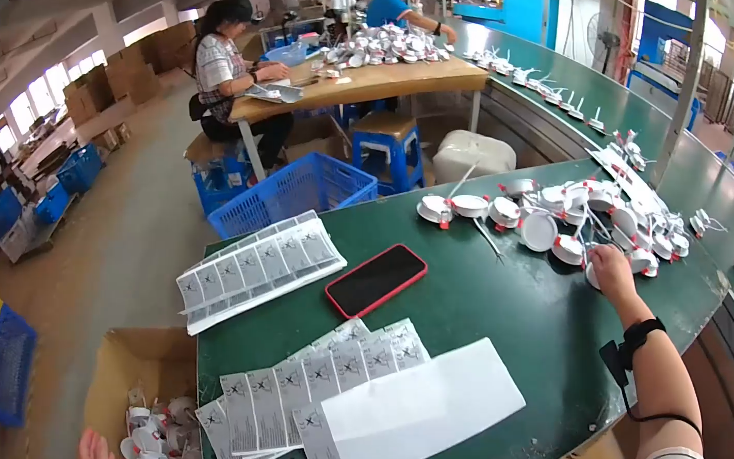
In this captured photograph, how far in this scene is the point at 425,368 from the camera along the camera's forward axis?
0.402 m

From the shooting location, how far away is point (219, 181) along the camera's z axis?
1822mm

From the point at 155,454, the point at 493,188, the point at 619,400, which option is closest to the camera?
the point at 619,400

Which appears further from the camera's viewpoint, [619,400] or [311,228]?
[311,228]

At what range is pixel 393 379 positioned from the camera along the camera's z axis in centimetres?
39.3

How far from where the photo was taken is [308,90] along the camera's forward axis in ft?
4.028

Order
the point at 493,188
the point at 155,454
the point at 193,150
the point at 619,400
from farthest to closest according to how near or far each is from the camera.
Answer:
the point at 193,150 > the point at 493,188 > the point at 155,454 > the point at 619,400

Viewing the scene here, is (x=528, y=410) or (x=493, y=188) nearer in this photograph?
(x=528, y=410)

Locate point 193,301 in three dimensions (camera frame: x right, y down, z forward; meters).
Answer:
(-0.321, 0.127, 0.509)

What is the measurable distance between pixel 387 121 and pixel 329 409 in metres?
2.270

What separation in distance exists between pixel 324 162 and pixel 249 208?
0.435 m

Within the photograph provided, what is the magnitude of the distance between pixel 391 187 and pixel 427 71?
62.9cm

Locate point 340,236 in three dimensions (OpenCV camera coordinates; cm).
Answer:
(-5.2, 1.4, 63.2)

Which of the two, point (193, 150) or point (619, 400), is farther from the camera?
point (193, 150)

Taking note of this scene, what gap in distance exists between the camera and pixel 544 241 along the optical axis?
1.735ft

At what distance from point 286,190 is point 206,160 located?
21.35 inches

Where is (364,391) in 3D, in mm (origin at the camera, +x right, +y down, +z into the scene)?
(-3, 214, 383)

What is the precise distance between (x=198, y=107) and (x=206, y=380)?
1.510m

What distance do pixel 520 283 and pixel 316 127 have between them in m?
2.091

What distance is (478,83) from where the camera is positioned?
4.566 ft

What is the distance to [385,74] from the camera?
1.379 meters

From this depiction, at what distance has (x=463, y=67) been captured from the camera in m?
1.468

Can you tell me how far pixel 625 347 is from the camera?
0.310 meters
